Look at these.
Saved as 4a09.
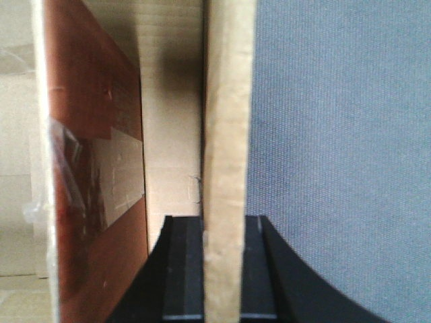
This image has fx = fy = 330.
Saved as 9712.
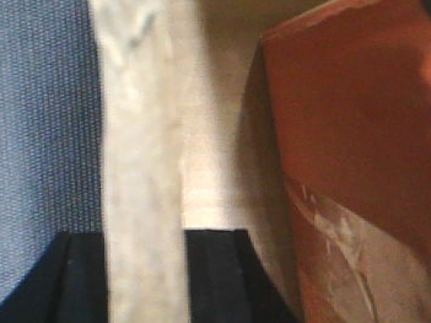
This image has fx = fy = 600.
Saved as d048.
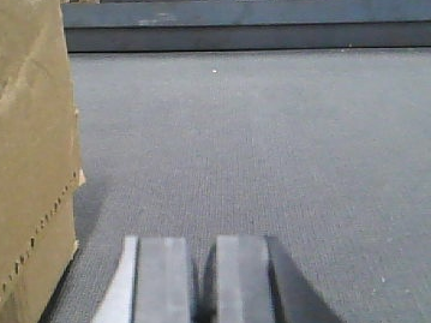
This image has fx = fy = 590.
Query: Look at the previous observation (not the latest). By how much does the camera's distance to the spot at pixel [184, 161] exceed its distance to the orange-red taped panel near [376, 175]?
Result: Estimated 10.4 cm.
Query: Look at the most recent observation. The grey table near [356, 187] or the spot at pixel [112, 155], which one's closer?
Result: The grey table near [356, 187], I think.
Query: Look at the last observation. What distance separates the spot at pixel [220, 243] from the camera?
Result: 10.8 cm or so.
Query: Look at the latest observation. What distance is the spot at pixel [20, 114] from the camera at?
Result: Maybe 29.8 cm.
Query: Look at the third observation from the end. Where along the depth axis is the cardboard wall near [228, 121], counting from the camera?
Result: Depth: 7.2 cm.
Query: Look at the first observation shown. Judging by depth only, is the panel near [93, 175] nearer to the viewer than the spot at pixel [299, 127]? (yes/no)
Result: Yes
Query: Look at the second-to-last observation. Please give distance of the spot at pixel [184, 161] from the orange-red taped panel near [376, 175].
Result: Just about 11.4 cm.
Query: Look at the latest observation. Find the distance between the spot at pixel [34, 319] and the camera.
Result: Its depth is about 33.1 cm.
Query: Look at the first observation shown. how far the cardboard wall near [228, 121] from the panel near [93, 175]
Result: It's about 6.2 cm.
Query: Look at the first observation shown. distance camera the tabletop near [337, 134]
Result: Roughly 26.8 cm from the viewpoint.
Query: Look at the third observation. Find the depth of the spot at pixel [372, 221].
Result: Approximately 45.7 cm.
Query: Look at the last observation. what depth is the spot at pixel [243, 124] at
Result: That's 64.8 cm.
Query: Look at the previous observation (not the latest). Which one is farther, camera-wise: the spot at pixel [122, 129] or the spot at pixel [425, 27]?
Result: The spot at pixel [425, 27] is deeper.
